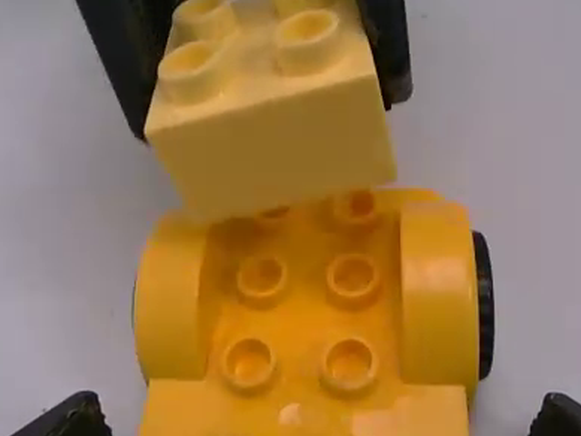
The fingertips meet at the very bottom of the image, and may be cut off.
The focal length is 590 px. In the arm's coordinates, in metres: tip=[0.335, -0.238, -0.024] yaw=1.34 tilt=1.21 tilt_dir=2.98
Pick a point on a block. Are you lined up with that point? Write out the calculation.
Block: pixel (271, 142)
Spot straight below the gripper: (317, 426)
Error right in the image ~ 0.001 m
Error up in the image ~ 0.024 m
Image right, in the arm's axes = (cos(yaw), sin(yaw)) = (cos(1.34), sin(1.34)) = (0.229, 0.973)
Image up, in the arm's axes = (-sin(yaw), cos(yaw)) = (-0.973, 0.229)
Move = error right * image right + error up * image up = 0.001 * (0.229, 0.973) + 0.024 * (-0.973, 0.229) = (-0.023, 0.006) m
New position = tip + move = (0.335, -0.238) + (-0.023, 0.006) = (0.312, -0.232) m
Distance to move = sqrt((-0.023)**2 + 0.006**2) = 0.024 m
Lined up (within 0.02 m)? 0.024 >= 0.02, so no
